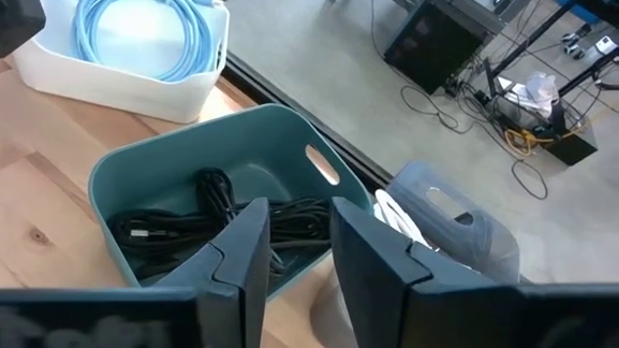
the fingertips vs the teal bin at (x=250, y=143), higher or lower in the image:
lower
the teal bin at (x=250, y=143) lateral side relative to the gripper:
left
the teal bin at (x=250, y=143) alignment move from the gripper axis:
left: 0.036 m, then down: 0.057 m
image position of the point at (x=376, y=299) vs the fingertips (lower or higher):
lower
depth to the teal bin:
0.362 m
